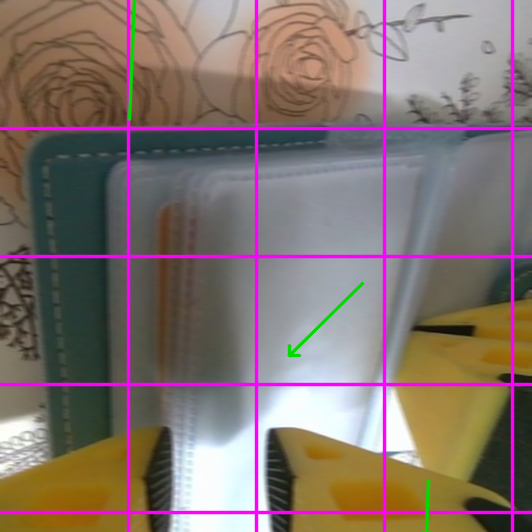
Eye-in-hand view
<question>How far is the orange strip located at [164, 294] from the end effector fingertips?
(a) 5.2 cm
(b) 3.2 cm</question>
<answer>b</answer>
